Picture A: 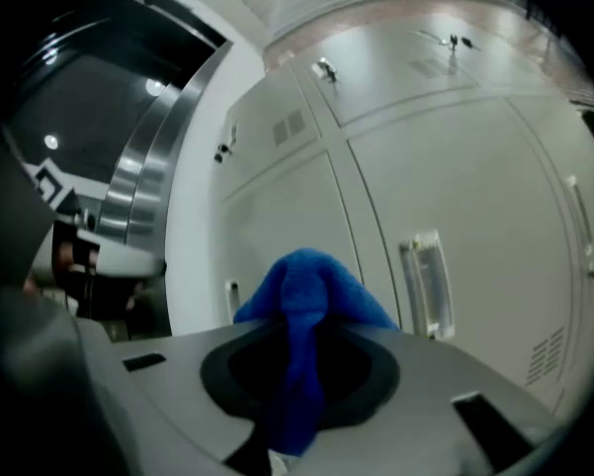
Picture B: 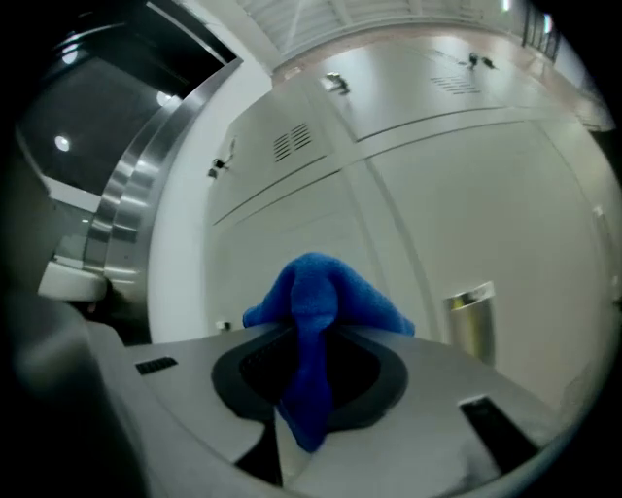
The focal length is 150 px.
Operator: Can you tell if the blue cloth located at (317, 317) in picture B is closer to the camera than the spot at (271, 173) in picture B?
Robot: yes
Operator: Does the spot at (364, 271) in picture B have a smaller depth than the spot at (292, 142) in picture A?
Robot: yes
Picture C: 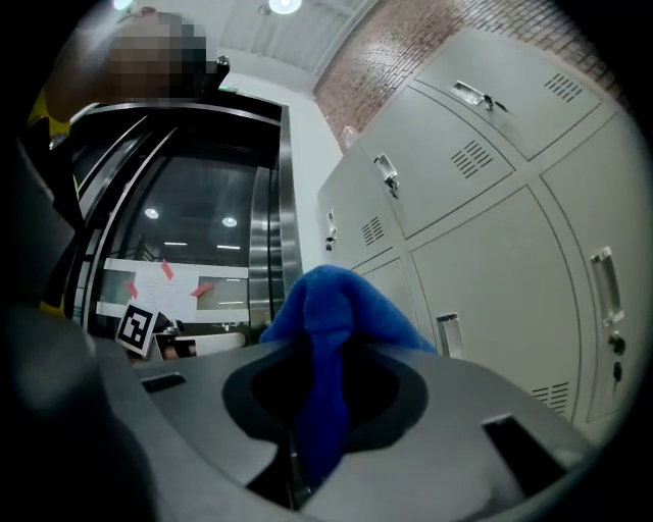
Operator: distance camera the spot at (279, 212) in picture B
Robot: 17.5cm
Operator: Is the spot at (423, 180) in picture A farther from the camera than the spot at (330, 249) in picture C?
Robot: no
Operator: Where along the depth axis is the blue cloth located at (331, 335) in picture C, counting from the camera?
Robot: 8.9cm
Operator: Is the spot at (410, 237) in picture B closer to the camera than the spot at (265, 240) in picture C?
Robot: yes
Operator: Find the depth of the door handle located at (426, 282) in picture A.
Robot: 11.3cm
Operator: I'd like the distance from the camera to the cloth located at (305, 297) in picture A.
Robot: 9.0cm
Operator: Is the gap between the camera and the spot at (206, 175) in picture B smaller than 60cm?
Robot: yes
